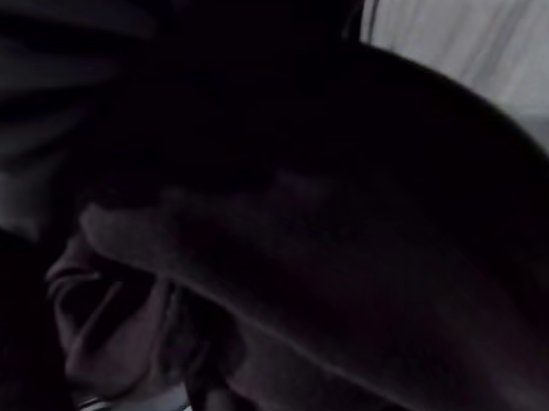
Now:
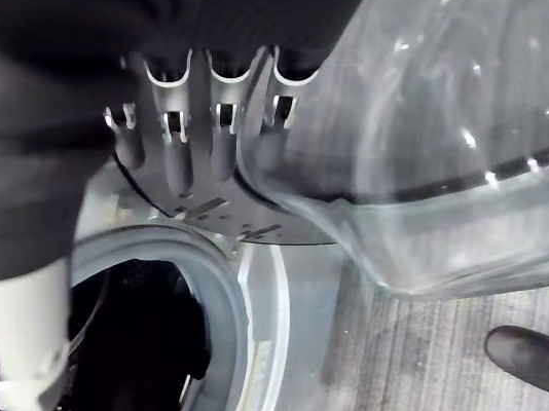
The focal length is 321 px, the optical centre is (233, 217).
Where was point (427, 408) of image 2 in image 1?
moved
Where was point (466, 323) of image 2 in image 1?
moved
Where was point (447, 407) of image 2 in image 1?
moved
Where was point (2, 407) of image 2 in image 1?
out of view
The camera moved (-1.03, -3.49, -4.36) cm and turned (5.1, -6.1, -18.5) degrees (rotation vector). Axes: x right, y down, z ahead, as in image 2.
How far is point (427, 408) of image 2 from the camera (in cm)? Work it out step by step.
Same point in image 1: it moved, so can't triangulate
Depth ≈ 9.0 cm
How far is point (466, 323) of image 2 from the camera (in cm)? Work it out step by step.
Same point in image 1: it moved, so can't triangulate
Depth ≈ 7.0 cm
